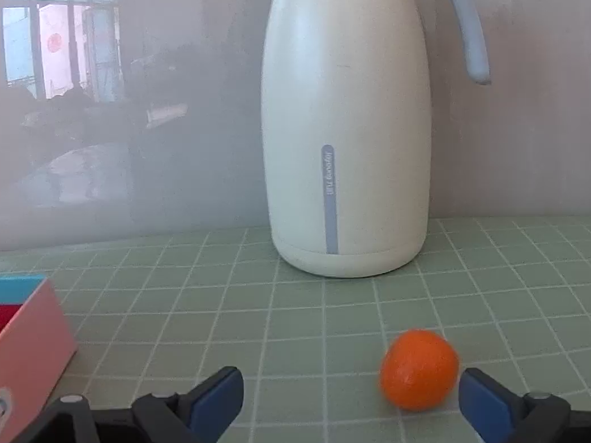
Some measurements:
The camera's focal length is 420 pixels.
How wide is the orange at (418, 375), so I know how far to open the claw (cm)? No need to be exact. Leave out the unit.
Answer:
3
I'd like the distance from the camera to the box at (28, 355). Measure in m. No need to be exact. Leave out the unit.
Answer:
0.18
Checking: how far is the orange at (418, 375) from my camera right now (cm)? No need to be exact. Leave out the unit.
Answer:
19
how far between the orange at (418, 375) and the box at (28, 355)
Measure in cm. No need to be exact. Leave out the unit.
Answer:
21
